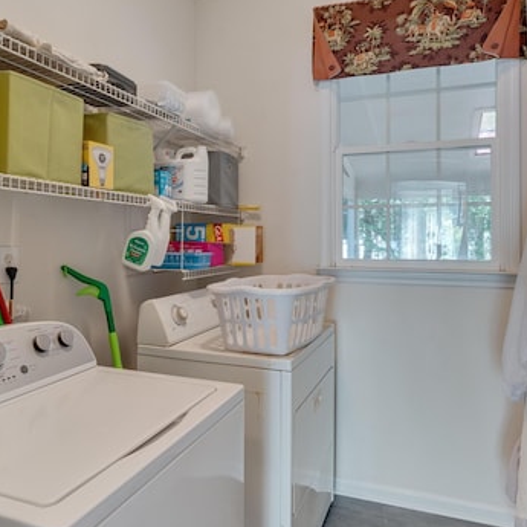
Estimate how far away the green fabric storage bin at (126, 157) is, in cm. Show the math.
Opposite edges: (118, 114), (118, 190)
Real span ≈ 26.4 cm
Span in pixels = 190 − 114 = 76 px
Focal length ≈ 440 px
Distance = focal length × real span ÷ span in pixels = 440 × 26.4 ÷ 76 = 152.8 cm
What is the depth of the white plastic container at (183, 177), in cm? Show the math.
Opposite edges: (188, 146), (189, 202)
Real span ≈ 23.9 cm
Span in pixels = √((189 − 188)² + (202 − 146)²) = 56 px
Distance = focal length × real span ÷ span in pixels = 440 × 23.9 ÷ 56 = 187.8 cm
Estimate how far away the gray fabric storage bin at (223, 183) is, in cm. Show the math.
Opposite edges: (223, 151), (223, 208)
Real span ≈ 28.2 cm
Span in pixels = 208 − 151 = 57 px
Distance = focal length × real span ÷ span in pixels = 440 × 28.2 ÷ 57 = 217.7 cm
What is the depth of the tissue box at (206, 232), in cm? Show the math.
Opposite edges: (171, 232), (232, 233)
Real span ≈ 28.3 cm
Span in pixels = √((232 − 171)² + (233 − 232)²) = 61 px
Distance = focal length × real span ÷ span in pixels = 440 × 28.3 ÷ 61 = 204.1 cm
